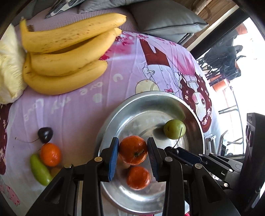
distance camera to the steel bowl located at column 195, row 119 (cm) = 19.8
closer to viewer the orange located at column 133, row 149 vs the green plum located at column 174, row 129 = orange
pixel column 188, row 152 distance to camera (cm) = 14.0
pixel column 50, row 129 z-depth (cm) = 12.0
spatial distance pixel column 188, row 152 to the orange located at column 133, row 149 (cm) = 9.8
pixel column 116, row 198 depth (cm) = 11.5
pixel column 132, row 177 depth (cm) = 13.1
